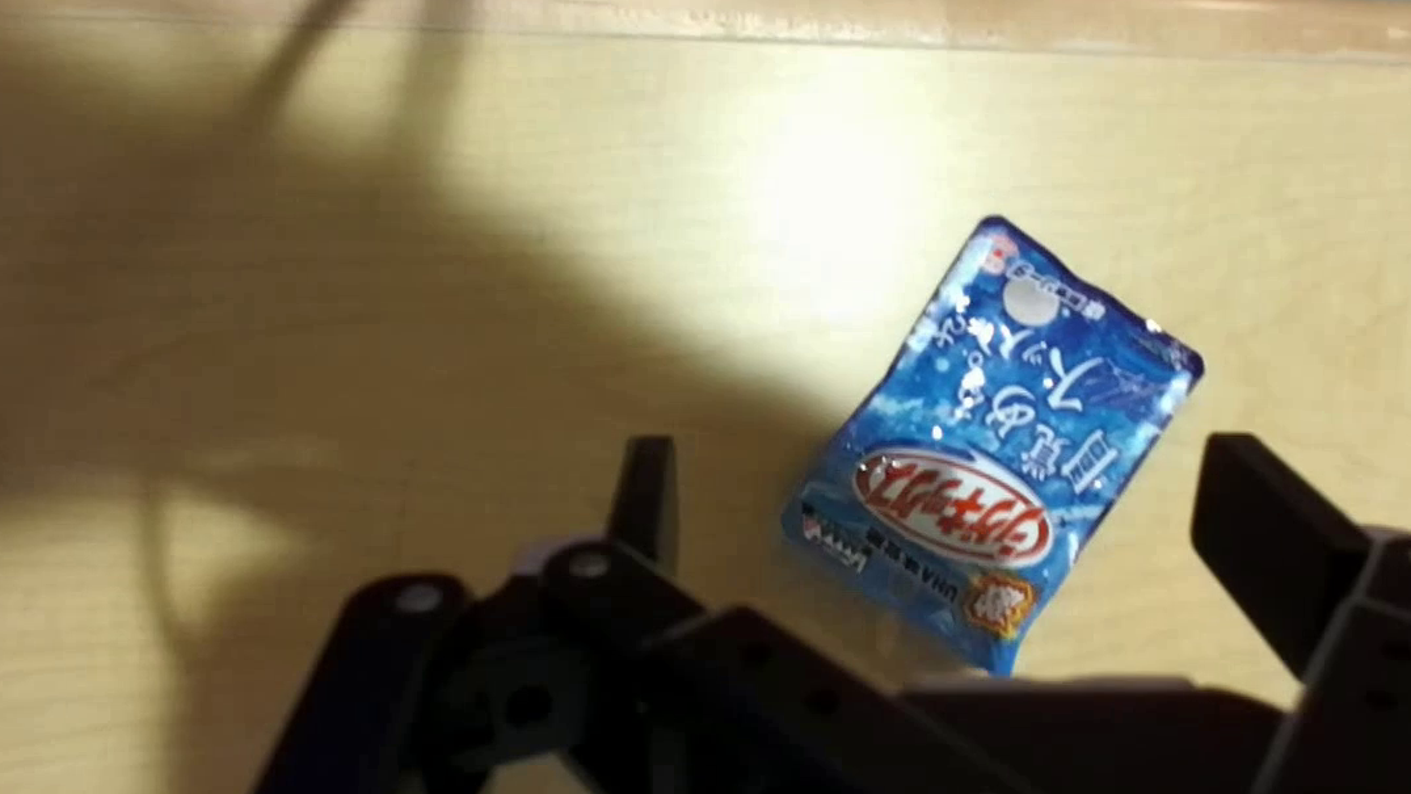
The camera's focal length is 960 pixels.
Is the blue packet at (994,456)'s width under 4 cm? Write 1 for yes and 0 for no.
0
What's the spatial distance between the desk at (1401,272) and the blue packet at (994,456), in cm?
15
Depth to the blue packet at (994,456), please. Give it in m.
0.30
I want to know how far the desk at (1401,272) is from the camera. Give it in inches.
12
